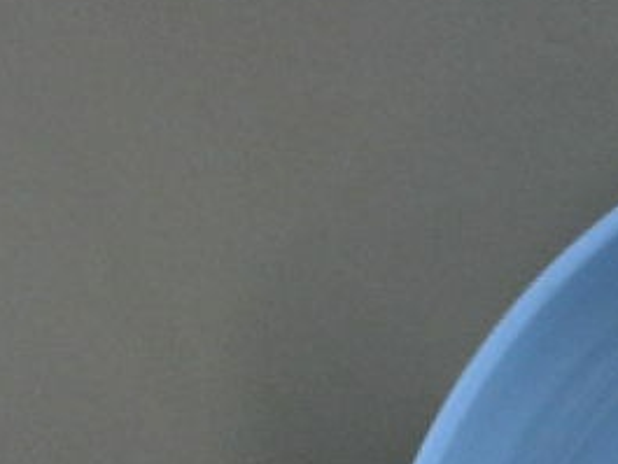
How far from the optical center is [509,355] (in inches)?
6.39

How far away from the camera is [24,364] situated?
17.7 cm

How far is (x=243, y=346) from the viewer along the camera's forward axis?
178 millimetres

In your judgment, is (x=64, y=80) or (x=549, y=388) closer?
(x=549, y=388)

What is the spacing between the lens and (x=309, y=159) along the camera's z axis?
18.7 cm

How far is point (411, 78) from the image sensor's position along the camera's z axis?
0.19 m

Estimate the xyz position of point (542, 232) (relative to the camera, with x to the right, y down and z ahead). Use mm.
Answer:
(40, 0, 185)

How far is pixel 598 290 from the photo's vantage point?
0.546 ft

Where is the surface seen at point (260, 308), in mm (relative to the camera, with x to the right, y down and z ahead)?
(-8, 13, 180)

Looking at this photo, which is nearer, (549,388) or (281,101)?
(549,388)

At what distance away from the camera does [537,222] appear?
18.5 cm

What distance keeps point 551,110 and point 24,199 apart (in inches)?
3.61

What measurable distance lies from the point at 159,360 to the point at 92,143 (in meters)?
0.04

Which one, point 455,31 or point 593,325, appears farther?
point 455,31

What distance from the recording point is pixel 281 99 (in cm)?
18.9

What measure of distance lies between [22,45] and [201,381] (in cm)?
6.6

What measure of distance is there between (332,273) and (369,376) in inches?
0.72

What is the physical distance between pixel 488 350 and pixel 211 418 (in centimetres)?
4.6

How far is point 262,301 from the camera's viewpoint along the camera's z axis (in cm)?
18.0

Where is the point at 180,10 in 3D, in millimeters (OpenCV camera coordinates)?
(-22, -39, 193)
